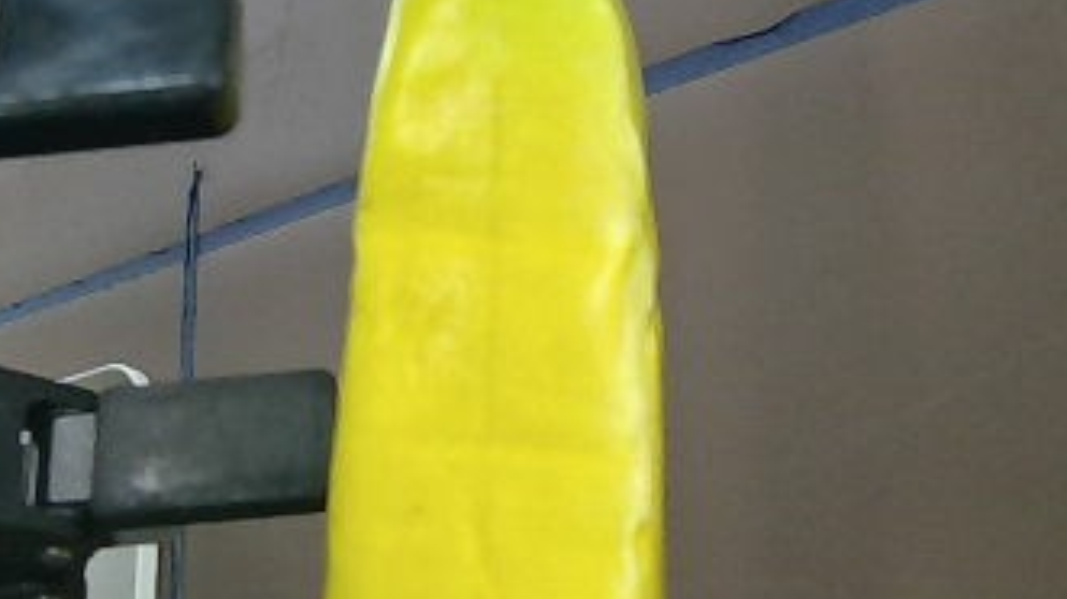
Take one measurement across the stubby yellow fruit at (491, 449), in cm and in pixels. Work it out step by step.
Actual span ≈ 2.8 cm
Edge pixels: (336, 449), (662, 449)
Apparent span = 662 - 336 = 326 px
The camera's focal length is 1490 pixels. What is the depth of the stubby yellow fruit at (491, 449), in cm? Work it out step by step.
Distance from the camera = focal length · actual span / apparent span = 1490 · 2.8 / 326 = 12.8 cm
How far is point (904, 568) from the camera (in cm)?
38.3
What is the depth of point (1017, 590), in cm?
36.0
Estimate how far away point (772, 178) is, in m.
0.438
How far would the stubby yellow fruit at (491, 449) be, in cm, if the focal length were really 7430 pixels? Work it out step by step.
Distance from the camera = focal length · actual span / apparent span = 7430 · 2.8 / 326 = 63.8 cm
